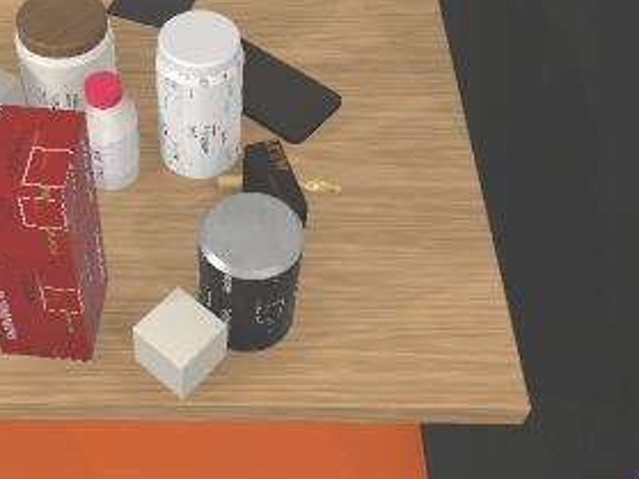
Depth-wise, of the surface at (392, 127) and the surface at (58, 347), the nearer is the surface at (58, 347).
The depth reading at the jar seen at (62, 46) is 75.3 cm.
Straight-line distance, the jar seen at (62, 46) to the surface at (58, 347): 24.3 cm.
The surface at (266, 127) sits 86.4 cm from the camera.
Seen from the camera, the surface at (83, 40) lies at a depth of 75.9 cm.
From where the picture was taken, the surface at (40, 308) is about 65.4 cm away.
